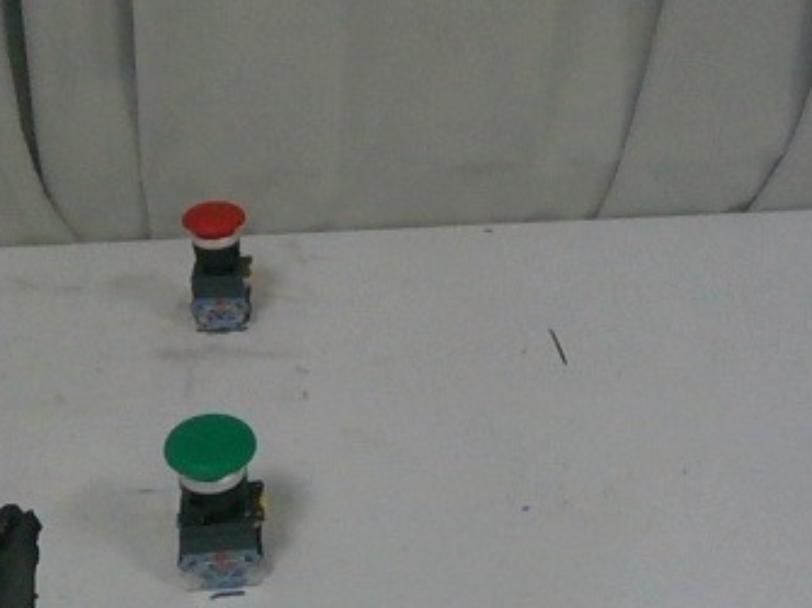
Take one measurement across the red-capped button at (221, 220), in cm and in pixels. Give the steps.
True size ≈ 3.8 cm
Endpoints: (183, 220), (246, 220)
Size in pixels = 246 − 183 = 63 px
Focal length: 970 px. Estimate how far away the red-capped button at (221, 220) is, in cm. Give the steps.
Distance from the camera = focal length × true size / size in pixels = 970 × 3.8 / 63 = 58.5 cm
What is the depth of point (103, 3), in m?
0.599
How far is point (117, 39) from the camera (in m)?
0.615
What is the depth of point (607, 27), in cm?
63.4
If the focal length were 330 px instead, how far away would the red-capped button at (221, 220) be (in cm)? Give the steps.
Distance from the camera = focal length × true size / size in pixels = 330 × 3.8 / 63 = 19.9 cm
